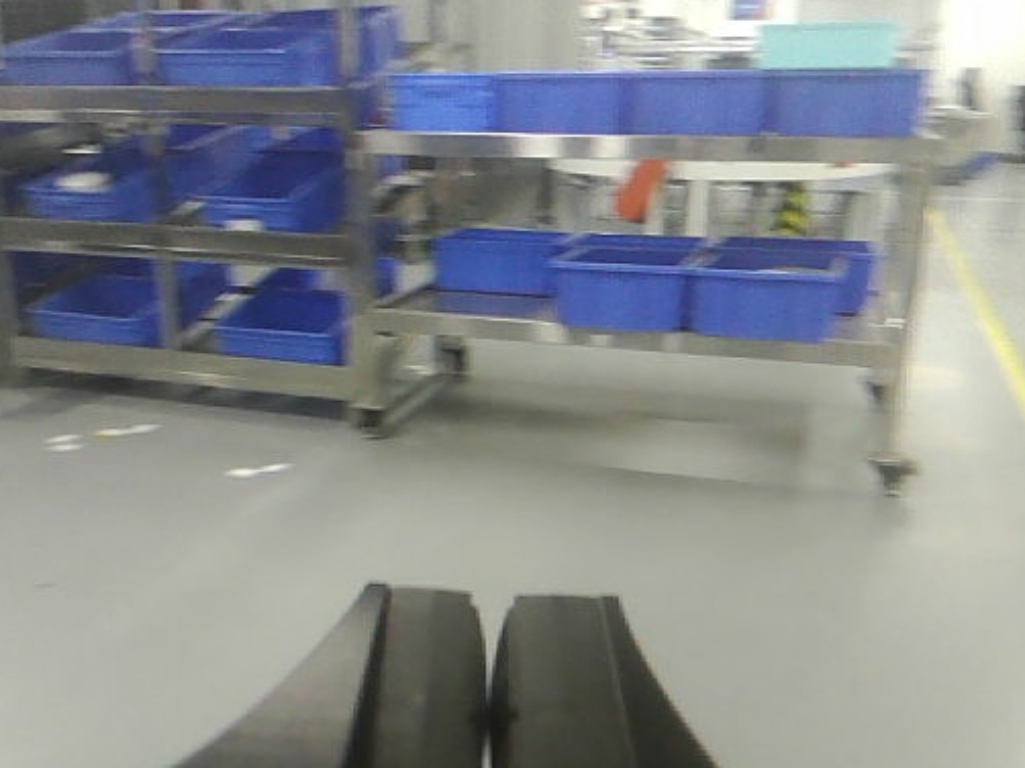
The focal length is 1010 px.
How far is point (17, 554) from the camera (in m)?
2.193
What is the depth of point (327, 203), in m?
2.892
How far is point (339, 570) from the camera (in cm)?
211.3
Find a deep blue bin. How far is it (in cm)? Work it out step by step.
Pixel: (811, 103)
Edge pixels: (846, 72), (846, 135)
Size in pixels = 135 - 72 = 63 px
Real size: about 14.0 cm
Depth = focal length * real size / size in pixels = 1010 * 14.0 / 63 = 224.4 cm
